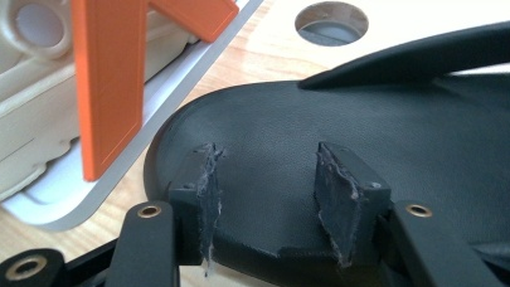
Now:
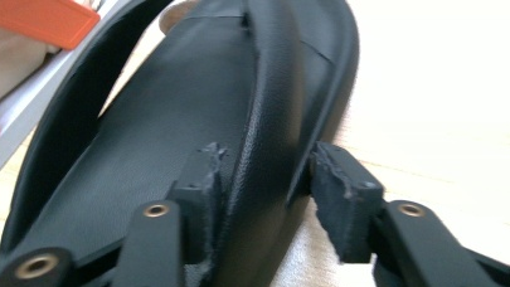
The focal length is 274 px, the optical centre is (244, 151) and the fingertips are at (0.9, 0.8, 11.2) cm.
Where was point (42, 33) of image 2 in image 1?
[192, 22]
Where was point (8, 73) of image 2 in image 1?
[153, 61]
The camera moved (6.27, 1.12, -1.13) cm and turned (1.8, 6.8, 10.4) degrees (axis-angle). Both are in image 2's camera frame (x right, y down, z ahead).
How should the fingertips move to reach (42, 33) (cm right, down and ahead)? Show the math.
In image 1: (192, 22)
Lens distortion: small
Without the rotation = (192, 22) rotated by (-1.8, -6.8, -10.4) degrees = (136, 43)
Disparity in x = 136 - 42 = 94 px
Pixels from centre = 136 - 244 = -108 px
Depth = (focal length * move right - pixels from centre * move ahead) / disparity = (274 * 6.27 - (-108) * (-1.13)) / 94 = (1717.98 - 122.04) / 94 = 1595.94 / 94 = 17.0 cm
Right of the camera ≈ -12.7 cm
Down from the camera ≈ -7.4 cm
From the fingertips = (right, down, depth) - fingertips = (-12.7, -7.4, 17.0) - (0.9, 0.8, 11.2) = (-13.6, -8.2, 5.8) cm
Between the fingers? no
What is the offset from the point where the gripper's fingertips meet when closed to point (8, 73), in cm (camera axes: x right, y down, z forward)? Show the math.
In image 1: (153, 61)
Lens distortion: small
Without the rotation = (153, 61) rotated by (-1.8, -6.8, -10.4) degrees = (101, 88)
Disparity in x = 101 - 8 = 93 px
Pixels from centre = 101 - 244 = -143 px
Depth = (focal length * move right - pixels from centre * move ahead) / disparity = (274 * 6.27 - (-143) * (-1.13)) / 93 = (1717.98 - 161.59) / 93 = 1556.39 / 93 = 16.7 cm
Right of the camera = (x - centre x) * depth / focal length = (8 - 244) * 16.7 / 274 = -14.4 cm
Down from the camera = (y - centre y) * depth / focal length = (73 - 151) * 16.7 / 274 = -4.8 cm
From the fingertips = (right, down, depth) - fingertips = (-14.4, -4.8, 16.7) - (0.9, 0.8, 11.2) = (-15.3, -5.6, 5.5) cm
Between the fingers? no
